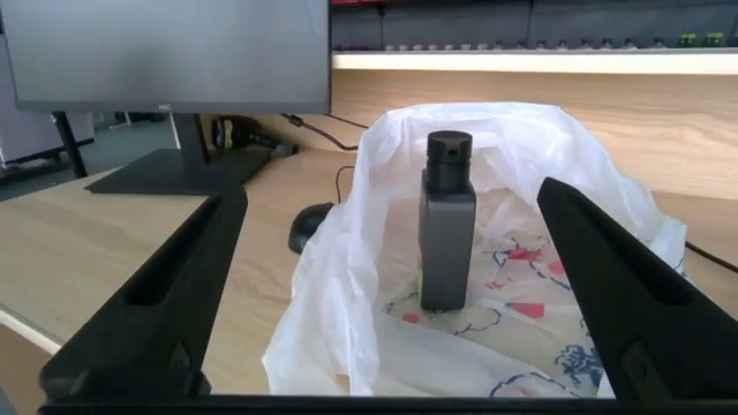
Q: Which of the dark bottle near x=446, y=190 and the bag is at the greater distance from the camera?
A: dark bottle
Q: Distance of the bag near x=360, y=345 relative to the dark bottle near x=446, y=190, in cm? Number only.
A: 12.2
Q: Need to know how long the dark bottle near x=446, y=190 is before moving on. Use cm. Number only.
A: 14.3
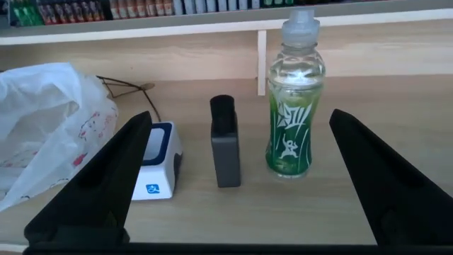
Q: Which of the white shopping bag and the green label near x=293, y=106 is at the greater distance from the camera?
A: white shopping bag
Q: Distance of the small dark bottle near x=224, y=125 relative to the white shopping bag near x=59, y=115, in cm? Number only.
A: 49.4
